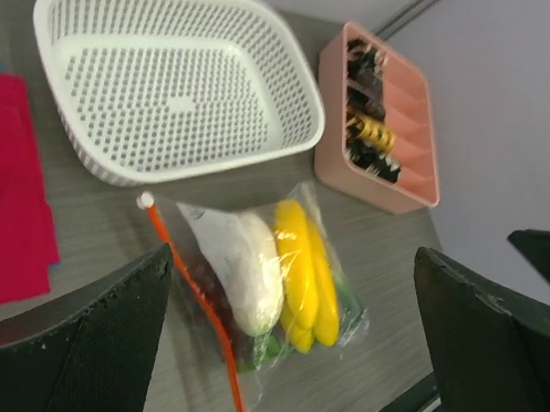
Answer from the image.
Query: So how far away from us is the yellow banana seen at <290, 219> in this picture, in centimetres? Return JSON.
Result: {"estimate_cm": 49.1}
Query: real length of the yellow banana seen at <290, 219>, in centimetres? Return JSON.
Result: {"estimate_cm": 14.7}
